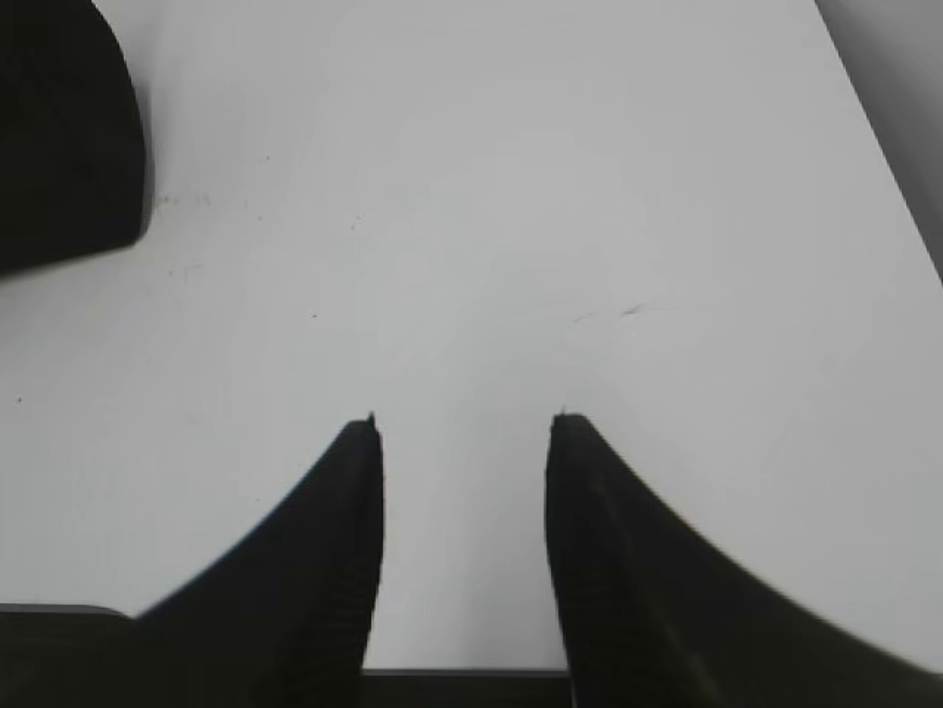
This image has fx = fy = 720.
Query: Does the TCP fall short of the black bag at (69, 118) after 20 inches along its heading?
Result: no
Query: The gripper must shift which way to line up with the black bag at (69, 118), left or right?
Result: left
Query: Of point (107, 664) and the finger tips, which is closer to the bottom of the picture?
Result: point (107, 664)
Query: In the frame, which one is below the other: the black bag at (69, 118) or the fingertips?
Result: the fingertips
